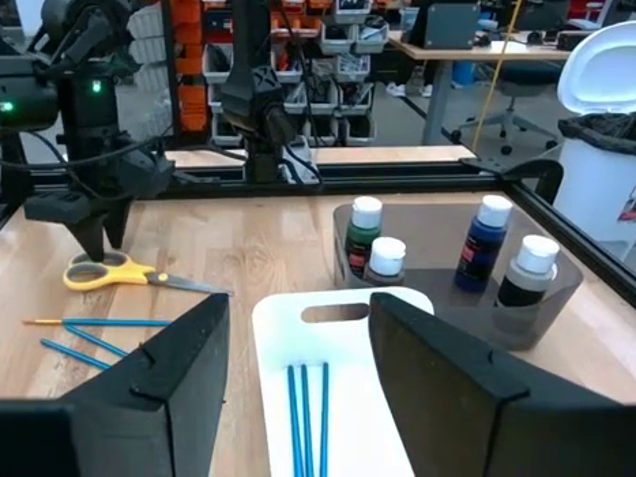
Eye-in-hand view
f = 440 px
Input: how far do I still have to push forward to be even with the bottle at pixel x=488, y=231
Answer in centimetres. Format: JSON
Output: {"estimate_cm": 31}
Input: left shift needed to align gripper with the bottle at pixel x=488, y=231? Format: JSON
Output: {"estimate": false}
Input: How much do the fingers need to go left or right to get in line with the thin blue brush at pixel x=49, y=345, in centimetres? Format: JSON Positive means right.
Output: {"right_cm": -20}
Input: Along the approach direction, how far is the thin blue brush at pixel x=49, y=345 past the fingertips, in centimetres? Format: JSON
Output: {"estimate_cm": 25}
